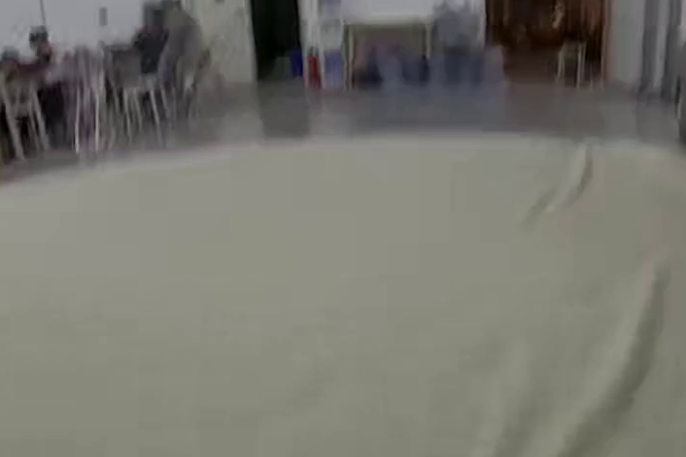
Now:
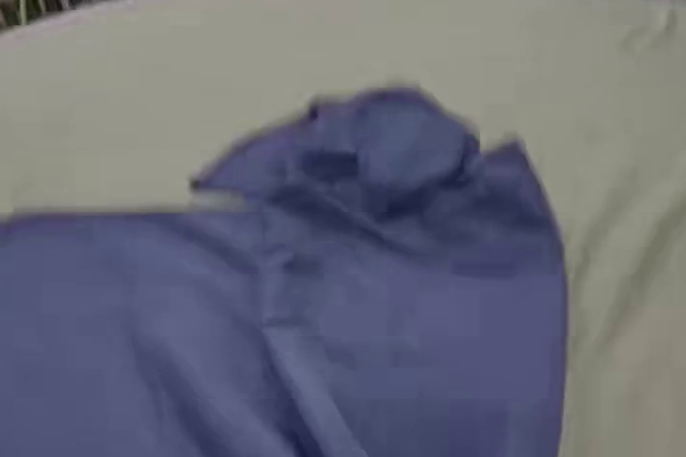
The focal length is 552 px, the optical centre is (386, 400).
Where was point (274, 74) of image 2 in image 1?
[167, 309]
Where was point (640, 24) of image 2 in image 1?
[555, 187]
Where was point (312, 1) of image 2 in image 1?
[222, 194]
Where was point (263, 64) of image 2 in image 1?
[160, 293]
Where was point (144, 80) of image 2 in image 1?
[46, 308]
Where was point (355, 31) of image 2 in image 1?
[257, 240]
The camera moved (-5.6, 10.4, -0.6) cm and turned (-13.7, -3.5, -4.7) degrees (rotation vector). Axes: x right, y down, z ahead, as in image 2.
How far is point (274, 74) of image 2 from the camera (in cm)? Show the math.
Same point in image 1: (167, 309)
Lens distortion: too large to triangulate
Depth ≈ 48.3 cm
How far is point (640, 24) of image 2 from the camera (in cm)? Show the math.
Same point in image 1: (555, 187)
Lens distortion: too large to triangulate
Depth ≈ 64.3 cm
